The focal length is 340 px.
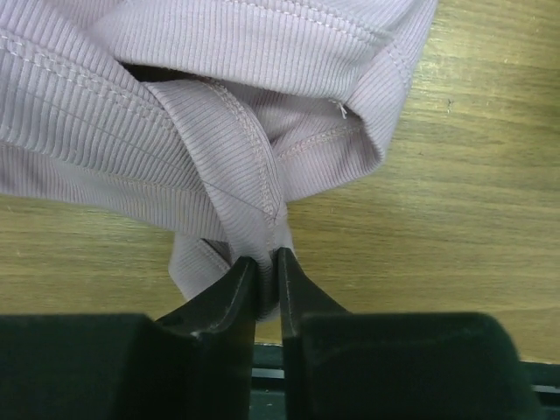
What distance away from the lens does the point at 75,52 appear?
89 millimetres

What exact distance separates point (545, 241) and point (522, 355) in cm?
6.7

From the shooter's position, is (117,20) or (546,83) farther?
(546,83)

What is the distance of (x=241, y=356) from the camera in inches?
3.79

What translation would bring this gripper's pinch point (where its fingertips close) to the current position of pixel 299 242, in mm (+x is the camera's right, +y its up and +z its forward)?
(14, 5, 11)

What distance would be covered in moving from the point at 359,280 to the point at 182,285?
0.275 feet

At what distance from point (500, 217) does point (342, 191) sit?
0.252ft

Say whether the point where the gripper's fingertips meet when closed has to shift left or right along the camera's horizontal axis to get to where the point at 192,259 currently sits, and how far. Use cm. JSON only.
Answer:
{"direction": "left", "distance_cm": 3.4}

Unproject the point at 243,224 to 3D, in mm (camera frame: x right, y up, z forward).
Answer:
(-14, -5, 122)

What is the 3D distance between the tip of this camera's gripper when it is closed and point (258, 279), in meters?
0.021

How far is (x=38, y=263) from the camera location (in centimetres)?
15.9

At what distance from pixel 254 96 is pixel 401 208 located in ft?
0.268

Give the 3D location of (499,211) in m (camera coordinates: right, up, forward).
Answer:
(0.101, 0.000, 0.159)

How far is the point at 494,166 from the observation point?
0.152 meters

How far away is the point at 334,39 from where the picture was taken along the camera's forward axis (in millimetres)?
95

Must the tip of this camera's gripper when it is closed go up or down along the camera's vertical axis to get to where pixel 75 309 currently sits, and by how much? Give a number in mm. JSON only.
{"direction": "down", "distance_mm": 28}

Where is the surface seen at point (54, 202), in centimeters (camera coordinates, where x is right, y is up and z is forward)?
(-10.1, 0.4, 15.0)

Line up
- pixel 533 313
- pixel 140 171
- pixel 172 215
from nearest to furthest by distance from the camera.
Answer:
pixel 140 171 < pixel 172 215 < pixel 533 313

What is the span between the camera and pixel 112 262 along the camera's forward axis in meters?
0.160

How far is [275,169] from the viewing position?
0.412 feet

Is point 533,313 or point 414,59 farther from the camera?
point 533,313

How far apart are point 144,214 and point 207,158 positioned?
0.159 ft

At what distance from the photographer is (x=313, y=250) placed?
0.529 feet

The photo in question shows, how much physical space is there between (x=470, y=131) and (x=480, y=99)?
14mm

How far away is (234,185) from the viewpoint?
11.6 cm

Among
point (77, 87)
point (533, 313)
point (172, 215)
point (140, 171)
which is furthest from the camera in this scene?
point (533, 313)
